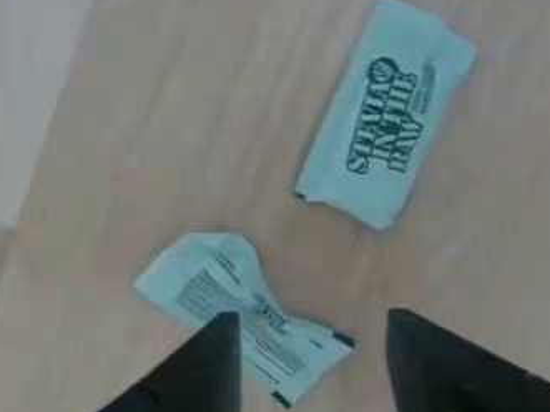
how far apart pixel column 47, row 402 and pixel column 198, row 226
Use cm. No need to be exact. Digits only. 7
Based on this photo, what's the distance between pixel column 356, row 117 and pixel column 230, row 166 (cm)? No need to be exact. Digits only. 4
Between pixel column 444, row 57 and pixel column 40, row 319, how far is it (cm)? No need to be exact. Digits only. 14
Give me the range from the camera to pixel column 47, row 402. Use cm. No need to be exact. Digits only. 16
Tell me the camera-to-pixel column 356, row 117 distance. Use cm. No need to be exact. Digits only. 15
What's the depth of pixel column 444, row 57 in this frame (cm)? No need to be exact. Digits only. 15
